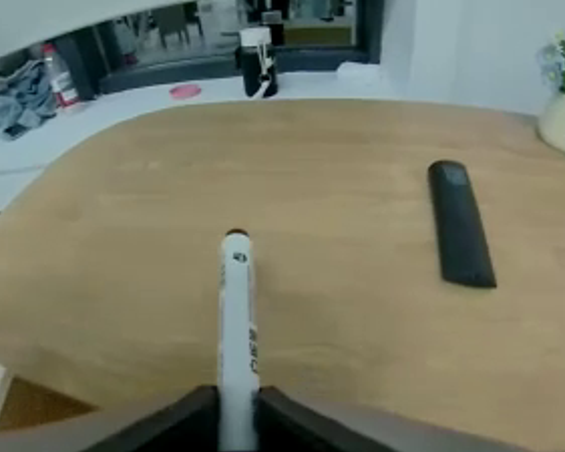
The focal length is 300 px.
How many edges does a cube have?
12 edges
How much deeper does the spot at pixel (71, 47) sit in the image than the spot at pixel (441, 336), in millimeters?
535
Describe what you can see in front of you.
A white marker is held between dark gripper fingers above a light wooden table, with a long black object that looks like a remote lying to the right. Behind the table is a white ledge with a black-and-white container, a flat pink item, a bottle and some crumpled grey-blue cloth. A window or glass panel shows chairs beyond, and part of a pale vase with flowers is at the right edge.
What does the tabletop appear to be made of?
Light-coloured wood
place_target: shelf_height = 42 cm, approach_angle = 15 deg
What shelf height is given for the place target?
42 cm
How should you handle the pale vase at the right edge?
Gently, keeping it upright
